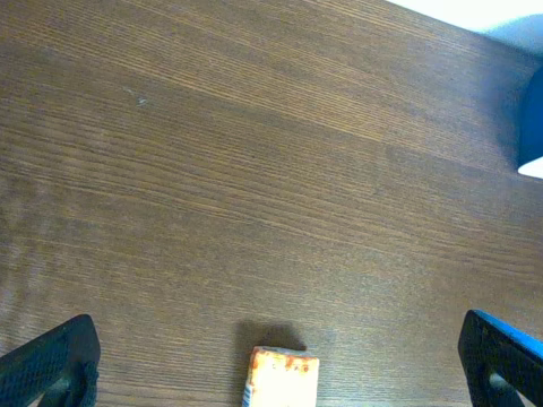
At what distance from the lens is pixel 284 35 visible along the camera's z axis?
34.6 centimetres

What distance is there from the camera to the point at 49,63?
0.301m

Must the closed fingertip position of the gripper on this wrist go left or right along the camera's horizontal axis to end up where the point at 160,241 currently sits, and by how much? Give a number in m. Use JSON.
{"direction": "left", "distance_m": 0.093}

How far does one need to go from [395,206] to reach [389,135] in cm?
7.0

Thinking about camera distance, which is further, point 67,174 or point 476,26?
point 476,26

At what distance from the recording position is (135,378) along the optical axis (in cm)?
29.0

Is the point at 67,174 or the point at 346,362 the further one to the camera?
the point at 346,362

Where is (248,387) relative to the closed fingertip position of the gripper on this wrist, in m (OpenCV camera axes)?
(-0.020, 0.111, 0.194)

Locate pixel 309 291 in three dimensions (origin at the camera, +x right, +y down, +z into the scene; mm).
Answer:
(34, 78, 326)

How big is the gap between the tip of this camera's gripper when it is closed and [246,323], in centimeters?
22.8

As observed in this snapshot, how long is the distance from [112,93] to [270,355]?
251mm

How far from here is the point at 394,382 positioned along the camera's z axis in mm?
333

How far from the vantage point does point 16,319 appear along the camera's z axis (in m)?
0.278

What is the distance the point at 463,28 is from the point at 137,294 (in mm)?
419

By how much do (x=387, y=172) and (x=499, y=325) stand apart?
0.283 m

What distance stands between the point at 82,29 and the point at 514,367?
36.2cm

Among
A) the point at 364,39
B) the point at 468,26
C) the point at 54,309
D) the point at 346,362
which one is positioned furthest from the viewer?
the point at 468,26

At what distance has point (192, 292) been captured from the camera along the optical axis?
306 mm

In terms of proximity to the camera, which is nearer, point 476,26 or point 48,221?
point 48,221

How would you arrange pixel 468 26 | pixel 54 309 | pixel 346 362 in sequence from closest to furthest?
pixel 54 309, pixel 346 362, pixel 468 26

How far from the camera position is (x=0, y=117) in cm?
29.0

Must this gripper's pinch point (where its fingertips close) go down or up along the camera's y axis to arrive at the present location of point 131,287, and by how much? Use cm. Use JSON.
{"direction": "down", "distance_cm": 3.4}

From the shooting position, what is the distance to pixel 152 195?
1.008ft

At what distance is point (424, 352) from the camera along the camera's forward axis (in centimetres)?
34.2

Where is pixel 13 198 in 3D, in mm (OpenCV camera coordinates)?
(-199, -4, 286)

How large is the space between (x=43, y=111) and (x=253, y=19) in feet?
0.648

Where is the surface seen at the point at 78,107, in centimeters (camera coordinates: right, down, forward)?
(-15.7, -7.8, 30.3)
